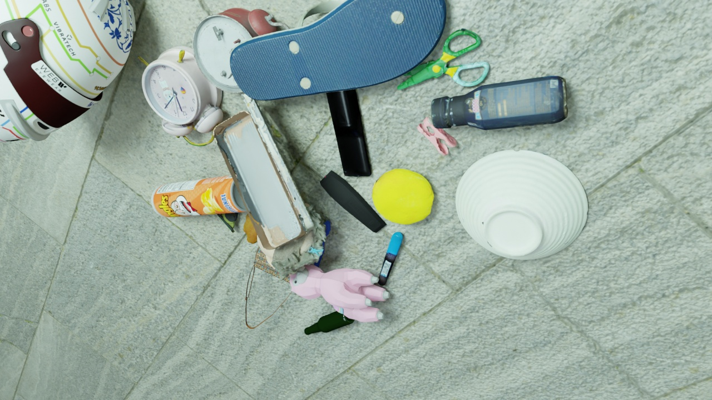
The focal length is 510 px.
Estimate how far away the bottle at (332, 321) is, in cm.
97.4
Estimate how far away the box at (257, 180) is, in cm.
75.6
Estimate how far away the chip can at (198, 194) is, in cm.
88.7
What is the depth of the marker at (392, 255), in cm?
84.7
